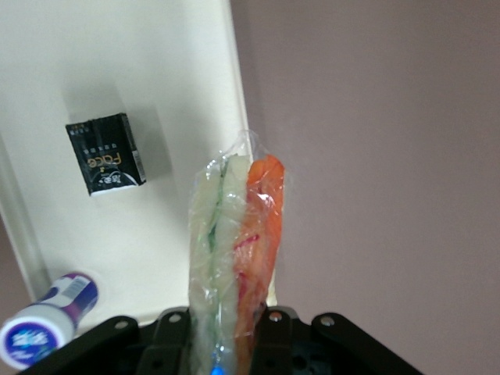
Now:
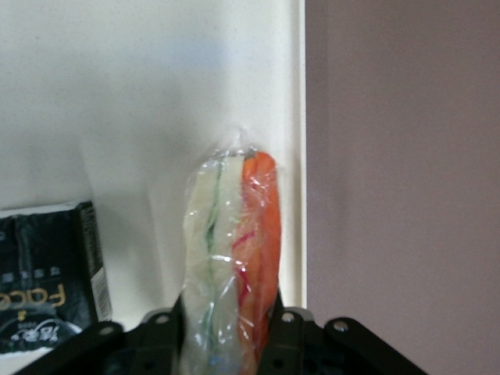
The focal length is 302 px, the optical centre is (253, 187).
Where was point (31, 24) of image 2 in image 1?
[80, 20]
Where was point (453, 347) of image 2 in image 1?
[358, 188]
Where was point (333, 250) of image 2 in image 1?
[268, 131]
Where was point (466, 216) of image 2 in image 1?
[353, 101]
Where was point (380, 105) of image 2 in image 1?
[283, 37]
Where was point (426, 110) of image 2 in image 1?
[314, 36]
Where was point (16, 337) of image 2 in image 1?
[101, 181]
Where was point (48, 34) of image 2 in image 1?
[89, 25]
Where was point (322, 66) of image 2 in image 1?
[243, 19]
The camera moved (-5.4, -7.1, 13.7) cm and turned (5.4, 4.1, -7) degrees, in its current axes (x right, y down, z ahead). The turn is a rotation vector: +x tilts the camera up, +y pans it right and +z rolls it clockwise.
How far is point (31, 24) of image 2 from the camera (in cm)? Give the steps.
In image 1: (80, 20)
Lens distortion: small
Without the rotation = (80, 20) rotated by (-5.4, -4.1, 7) degrees = (80, 29)
Parallax in x = 80 − 31 = 49 px
Pixels from centre = 80 − 253 = -173 px
Depth = (focal length × move right − pixels from centre × move ahead) / parallax = (302 × (-5.4) − (-173) × 13.7) / 49 = (-1630.8 − (-2370.1)) / 49 = 739.3 / 49 = 15.1 cm
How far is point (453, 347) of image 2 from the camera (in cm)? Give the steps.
In image 1: (358, 188)
Lens distortion: small
Without the rotation = (358, 188) rotated by (-5.4, -4.1, 7) degrees = (332, 227)
Parallax in x = 332 − 453 = -121 px
Pixels from centre = 332 − 253 = 79 px
Depth = (focal length × move right − pixels from centre × move ahead) / parallax = (302 × (-5.4) − 79 × 13.7) / (-121) = (-1630.8 − 1082.3) / (-121) = -2713.1 / (-121) = 22.4 cm
